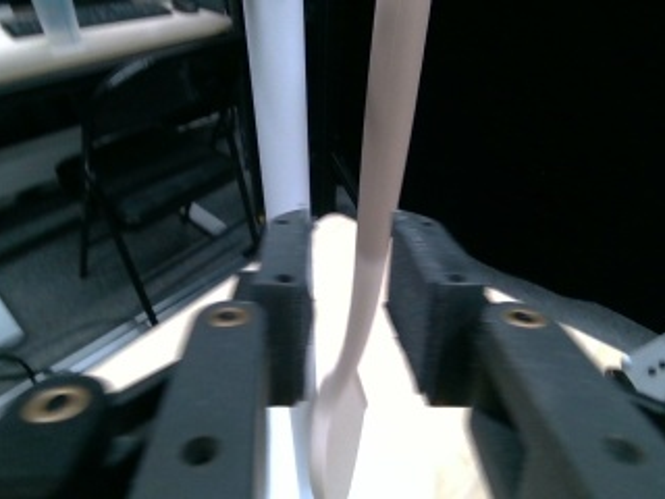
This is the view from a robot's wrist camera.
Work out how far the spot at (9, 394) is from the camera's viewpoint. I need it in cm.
about 115.1 cm
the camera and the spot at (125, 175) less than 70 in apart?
yes
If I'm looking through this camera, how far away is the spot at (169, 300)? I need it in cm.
about 143.6 cm
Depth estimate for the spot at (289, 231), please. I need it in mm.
about 101 mm
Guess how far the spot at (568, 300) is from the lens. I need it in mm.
about 1421 mm
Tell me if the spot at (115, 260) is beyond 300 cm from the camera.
no
